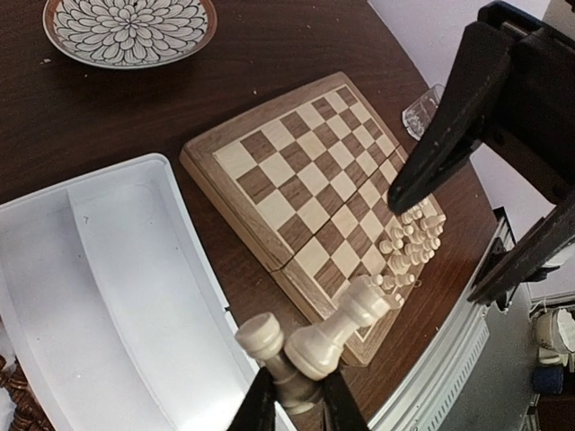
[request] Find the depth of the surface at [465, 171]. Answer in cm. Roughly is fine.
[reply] 61 cm
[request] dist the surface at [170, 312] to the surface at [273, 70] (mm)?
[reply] 325 mm
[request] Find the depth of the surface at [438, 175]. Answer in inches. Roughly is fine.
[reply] 4 in
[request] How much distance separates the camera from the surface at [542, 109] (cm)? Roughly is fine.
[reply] 9 cm
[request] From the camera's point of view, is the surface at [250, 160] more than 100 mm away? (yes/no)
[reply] yes
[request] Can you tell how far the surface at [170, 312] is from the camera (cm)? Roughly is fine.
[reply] 23 cm
